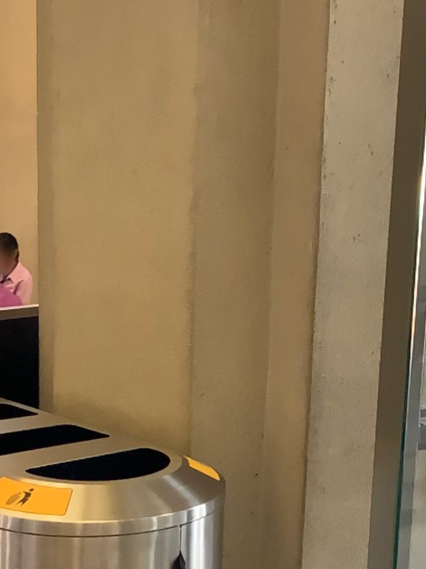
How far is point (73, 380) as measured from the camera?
2618mm

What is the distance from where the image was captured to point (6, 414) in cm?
253

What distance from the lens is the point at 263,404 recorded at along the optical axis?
7.70 ft

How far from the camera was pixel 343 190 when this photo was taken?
2.19 metres

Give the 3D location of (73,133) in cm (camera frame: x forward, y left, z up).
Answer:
(256, 34, 36)

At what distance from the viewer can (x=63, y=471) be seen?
1.98 m

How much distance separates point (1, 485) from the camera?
1865mm

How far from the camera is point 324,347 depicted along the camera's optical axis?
2.23 meters

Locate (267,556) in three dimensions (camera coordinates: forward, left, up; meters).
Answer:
(2.35, -0.13, -0.64)

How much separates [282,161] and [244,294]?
0.31 metres

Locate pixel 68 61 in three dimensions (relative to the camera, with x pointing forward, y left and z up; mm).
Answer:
(2544, 344, 530)

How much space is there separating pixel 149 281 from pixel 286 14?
66 centimetres

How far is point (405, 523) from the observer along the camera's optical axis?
1.85m

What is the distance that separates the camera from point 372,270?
2216 millimetres
